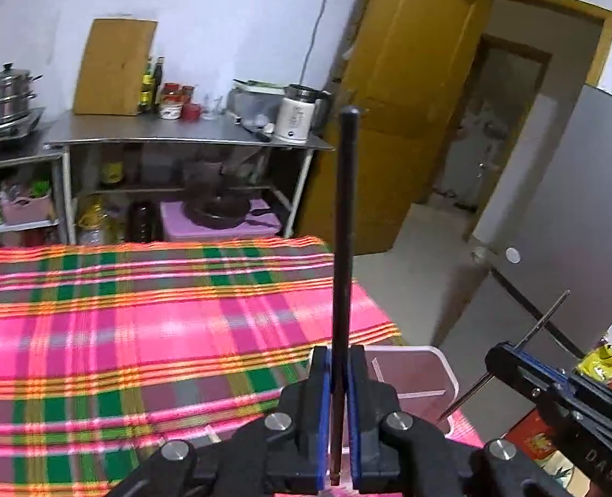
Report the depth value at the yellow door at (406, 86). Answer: 154.0 cm
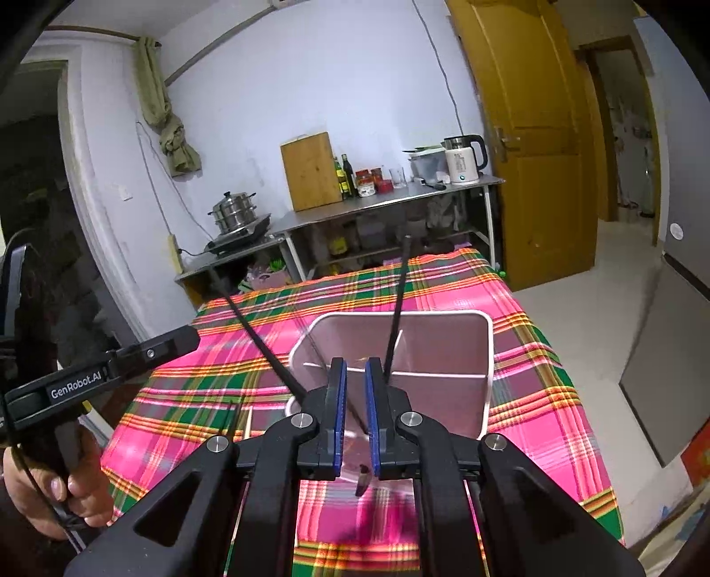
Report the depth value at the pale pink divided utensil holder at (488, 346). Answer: 16.0 cm
